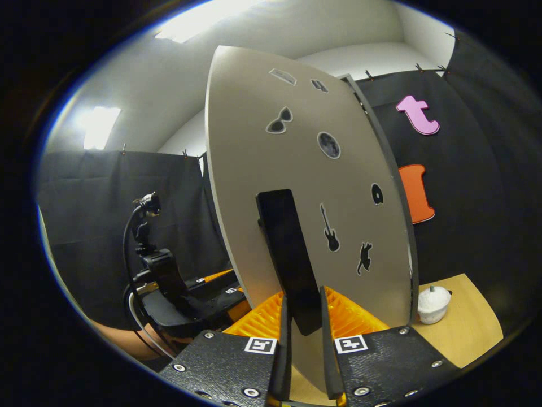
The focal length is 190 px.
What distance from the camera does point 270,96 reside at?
174mm

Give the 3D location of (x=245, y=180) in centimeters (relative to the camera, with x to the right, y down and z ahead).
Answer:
(-2.1, -2.1, 13.9)

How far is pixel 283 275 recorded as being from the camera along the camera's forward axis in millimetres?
125

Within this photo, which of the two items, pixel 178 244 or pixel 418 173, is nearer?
pixel 418 173

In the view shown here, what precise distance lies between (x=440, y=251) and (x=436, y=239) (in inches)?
2.99

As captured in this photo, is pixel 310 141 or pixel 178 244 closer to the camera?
pixel 310 141

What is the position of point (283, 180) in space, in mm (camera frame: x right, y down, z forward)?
(10, -23, 157)

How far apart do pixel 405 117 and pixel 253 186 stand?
0.862 m

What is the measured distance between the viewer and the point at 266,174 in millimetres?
151

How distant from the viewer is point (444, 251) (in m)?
0.493

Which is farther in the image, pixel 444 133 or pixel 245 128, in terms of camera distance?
pixel 444 133

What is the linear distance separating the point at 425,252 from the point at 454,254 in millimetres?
174

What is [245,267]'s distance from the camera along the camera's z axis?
0.123 m

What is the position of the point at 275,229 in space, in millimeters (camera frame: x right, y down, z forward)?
(3, 22, 132)

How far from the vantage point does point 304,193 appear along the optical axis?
16.5cm

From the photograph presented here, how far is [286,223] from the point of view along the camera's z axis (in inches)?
5.45

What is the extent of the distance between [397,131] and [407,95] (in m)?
0.270

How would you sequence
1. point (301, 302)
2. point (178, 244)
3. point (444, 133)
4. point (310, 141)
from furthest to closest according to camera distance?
point (178, 244) > point (444, 133) > point (310, 141) > point (301, 302)

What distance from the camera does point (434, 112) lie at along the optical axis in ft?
1.559

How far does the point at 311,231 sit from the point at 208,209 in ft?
2.991

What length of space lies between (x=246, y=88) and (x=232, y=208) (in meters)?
0.151

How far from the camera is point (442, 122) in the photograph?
0.460 meters

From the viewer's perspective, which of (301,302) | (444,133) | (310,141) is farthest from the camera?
(444,133)
